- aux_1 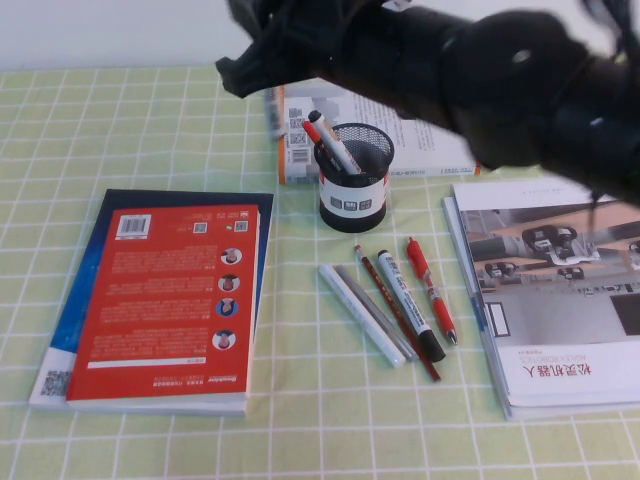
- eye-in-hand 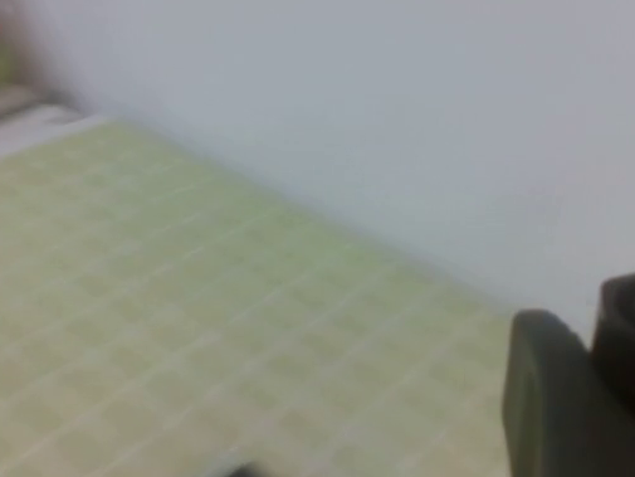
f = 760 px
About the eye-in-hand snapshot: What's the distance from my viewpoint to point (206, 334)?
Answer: 613 millimeters
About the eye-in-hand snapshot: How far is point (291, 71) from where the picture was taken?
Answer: 637 millimeters
